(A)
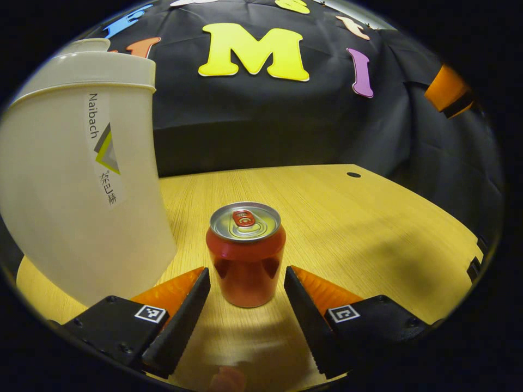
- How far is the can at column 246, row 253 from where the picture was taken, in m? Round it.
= 0.10
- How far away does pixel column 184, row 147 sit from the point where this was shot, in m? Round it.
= 0.45
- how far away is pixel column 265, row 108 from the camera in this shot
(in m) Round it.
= 0.45
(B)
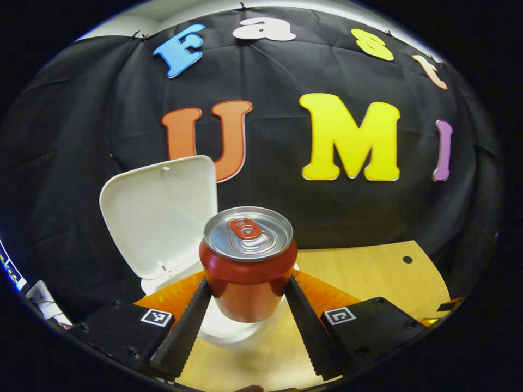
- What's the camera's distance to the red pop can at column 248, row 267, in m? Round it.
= 0.09
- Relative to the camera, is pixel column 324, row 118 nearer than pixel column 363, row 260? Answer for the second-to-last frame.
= nope
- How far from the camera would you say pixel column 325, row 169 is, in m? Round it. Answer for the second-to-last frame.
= 0.57
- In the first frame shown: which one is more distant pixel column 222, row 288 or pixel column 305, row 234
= pixel column 305, row 234
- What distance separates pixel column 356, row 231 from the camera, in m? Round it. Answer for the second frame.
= 0.55
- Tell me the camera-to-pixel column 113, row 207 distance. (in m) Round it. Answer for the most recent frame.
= 0.14
